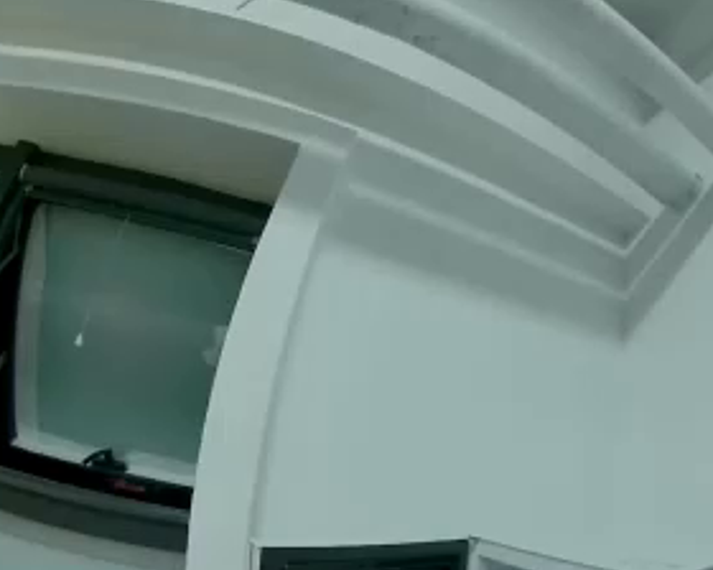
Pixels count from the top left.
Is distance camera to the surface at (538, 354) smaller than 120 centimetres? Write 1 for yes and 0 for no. 1
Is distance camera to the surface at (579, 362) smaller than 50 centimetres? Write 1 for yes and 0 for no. 0
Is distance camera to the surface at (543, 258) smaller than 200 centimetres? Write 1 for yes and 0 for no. 1
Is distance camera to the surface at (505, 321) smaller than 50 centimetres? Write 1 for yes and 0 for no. 0
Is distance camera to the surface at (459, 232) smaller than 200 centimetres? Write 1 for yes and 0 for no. 1
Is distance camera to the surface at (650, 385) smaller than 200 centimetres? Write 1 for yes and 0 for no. 1
